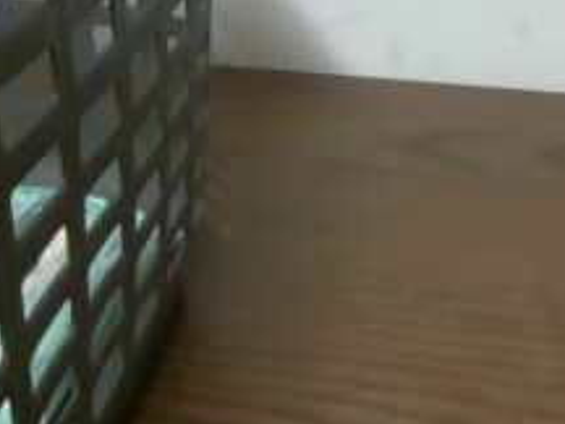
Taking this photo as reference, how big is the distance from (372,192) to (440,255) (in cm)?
6.9

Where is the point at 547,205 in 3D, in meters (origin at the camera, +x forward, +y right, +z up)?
(0.457, 0.147, 0.004)

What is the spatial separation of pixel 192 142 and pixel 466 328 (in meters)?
0.142

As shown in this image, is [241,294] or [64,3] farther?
[241,294]

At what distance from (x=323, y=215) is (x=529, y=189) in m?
0.119

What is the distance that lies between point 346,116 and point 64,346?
0.342m

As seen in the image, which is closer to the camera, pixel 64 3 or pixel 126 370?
pixel 64 3

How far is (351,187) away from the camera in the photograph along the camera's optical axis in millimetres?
484

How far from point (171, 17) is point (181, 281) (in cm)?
13.4

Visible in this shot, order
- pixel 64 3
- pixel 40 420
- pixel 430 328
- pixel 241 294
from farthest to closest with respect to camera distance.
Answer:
pixel 241 294 > pixel 430 328 > pixel 40 420 > pixel 64 3

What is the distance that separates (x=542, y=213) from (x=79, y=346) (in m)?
0.279

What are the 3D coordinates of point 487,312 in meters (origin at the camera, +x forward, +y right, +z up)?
(0.383, 0.094, -0.046)

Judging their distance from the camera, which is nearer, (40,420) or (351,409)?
(40,420)

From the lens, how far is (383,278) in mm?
410

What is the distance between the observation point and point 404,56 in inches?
23.92

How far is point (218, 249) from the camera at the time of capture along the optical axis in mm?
437

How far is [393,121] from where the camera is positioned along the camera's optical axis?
55.4cm

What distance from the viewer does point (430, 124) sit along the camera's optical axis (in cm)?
54.9

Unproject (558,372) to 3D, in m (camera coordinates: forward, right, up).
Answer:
(0.345, 0.116, -0.068)

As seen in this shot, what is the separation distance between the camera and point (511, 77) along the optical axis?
1.954 feet

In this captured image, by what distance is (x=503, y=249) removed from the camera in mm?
426

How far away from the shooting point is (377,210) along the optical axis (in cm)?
46.1

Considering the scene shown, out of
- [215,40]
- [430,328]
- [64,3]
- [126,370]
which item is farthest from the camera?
[215,40]
